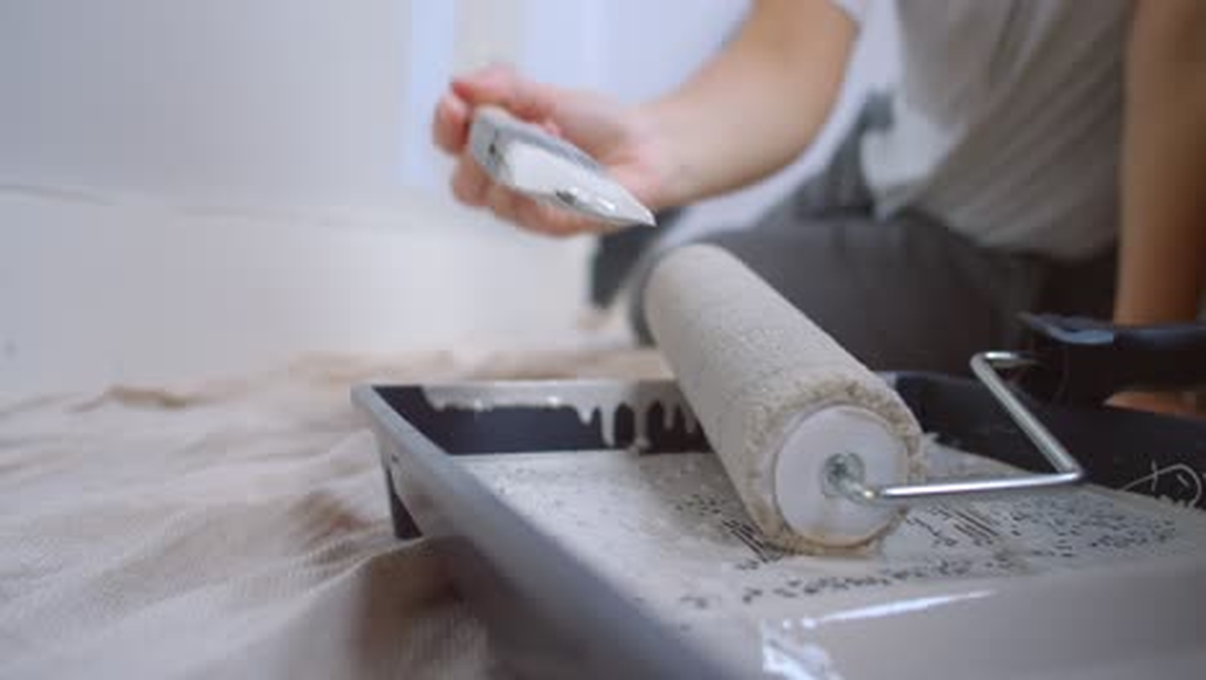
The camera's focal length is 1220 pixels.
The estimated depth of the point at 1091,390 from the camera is 589 millimeters.
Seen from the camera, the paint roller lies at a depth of 519 millimeters.
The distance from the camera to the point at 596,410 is 666 millimeters.
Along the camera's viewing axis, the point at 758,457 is 519 millimeters out.
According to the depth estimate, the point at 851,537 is 516 millimeters from the camera.
